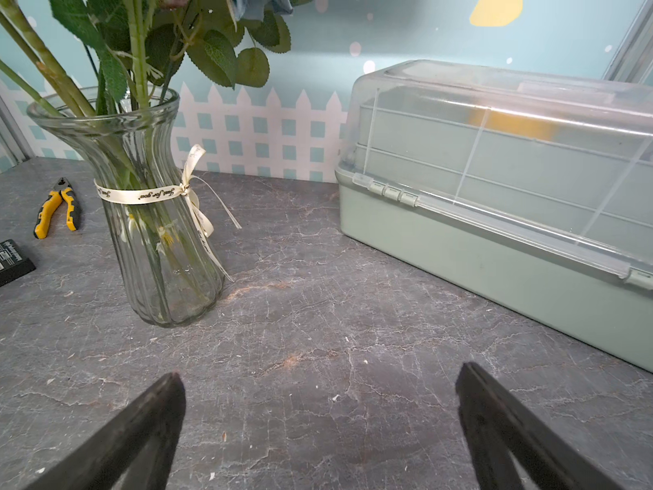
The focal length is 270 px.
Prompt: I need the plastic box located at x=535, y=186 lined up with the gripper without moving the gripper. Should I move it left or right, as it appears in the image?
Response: left

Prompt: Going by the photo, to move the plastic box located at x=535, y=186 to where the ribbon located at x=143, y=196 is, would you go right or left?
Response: left

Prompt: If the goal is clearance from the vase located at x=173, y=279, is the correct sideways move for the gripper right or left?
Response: right

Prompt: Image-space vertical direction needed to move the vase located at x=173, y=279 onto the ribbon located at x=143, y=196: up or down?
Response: up

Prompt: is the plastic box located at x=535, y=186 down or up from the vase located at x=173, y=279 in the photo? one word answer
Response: up

